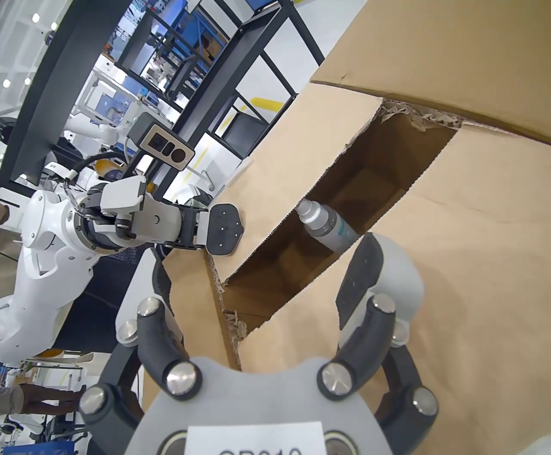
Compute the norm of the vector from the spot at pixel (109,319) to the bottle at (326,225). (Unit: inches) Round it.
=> 30 in
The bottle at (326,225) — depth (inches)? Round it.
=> 9 in
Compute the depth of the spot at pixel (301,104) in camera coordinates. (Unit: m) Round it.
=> 0.24 m
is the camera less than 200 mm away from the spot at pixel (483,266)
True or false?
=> true
